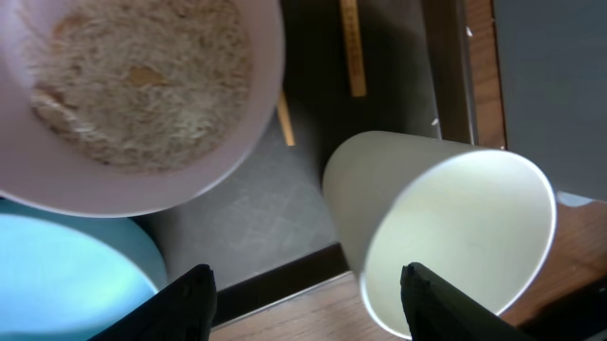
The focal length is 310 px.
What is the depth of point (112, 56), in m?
0.125
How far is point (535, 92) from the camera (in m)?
0.166
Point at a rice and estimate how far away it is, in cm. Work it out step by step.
Pixel: (139, 65)
Edge pixels: (35, 86), (248, 86)
Span in pixels = 248 − 35 = 213 px
Real span ≈ 8.6 cm
Depth = focal length × real span / span in pixels = 310 × 8.6 / 213 = 12.5 cm
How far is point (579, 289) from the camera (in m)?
0.265
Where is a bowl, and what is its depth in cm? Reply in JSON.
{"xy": [53, 179], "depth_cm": 11.5}
